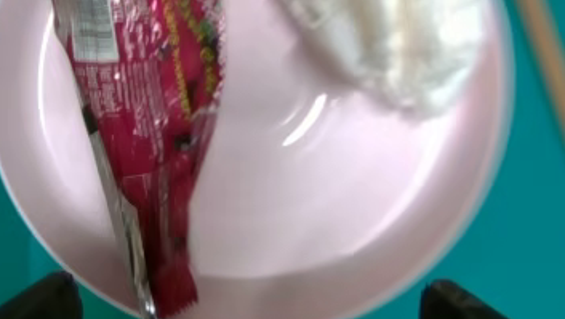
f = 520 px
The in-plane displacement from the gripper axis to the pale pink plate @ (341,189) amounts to 3.3 cm to the right and 3.7 cm down.
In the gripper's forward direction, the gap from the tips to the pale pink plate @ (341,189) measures 9.1 cm.
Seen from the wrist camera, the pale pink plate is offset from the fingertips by 3.3 cm to the right.
